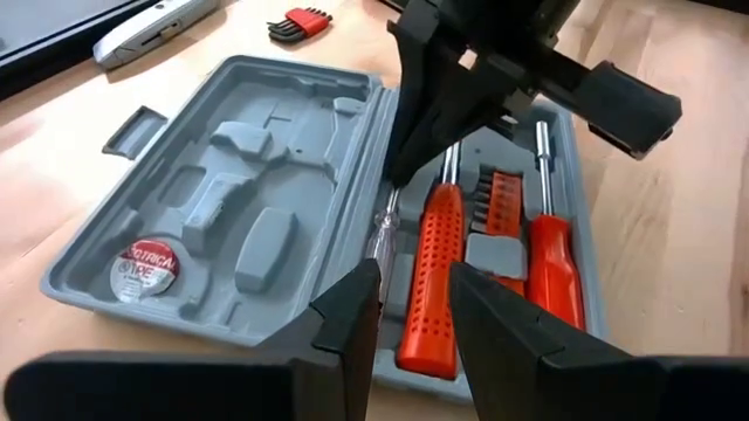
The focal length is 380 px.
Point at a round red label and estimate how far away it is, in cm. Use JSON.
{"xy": [144, 273], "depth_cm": 19.3}
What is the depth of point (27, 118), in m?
0.268
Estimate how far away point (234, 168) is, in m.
0.239
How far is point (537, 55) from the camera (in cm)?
16.5
